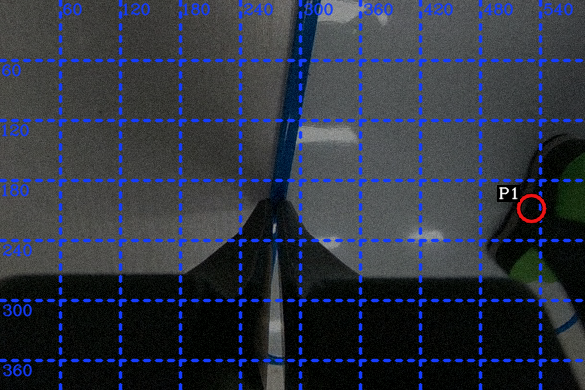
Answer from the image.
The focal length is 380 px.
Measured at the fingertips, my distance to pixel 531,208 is 11.6 cm.
